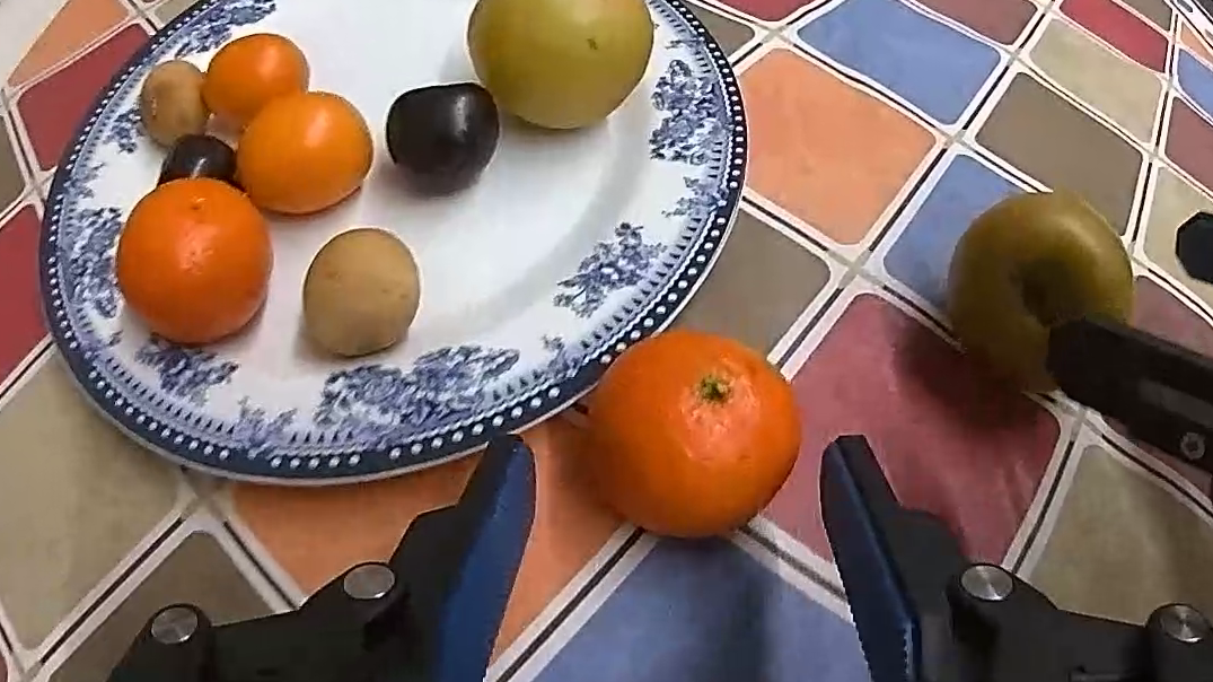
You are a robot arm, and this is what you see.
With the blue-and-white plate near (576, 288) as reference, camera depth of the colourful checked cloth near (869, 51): farther.
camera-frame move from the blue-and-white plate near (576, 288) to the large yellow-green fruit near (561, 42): 0.6 cm left, 6.1 cm up and 0.7 cm forward
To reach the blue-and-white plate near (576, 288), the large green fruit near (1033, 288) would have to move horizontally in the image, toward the left.
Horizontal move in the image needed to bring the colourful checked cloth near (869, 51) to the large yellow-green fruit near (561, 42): left.
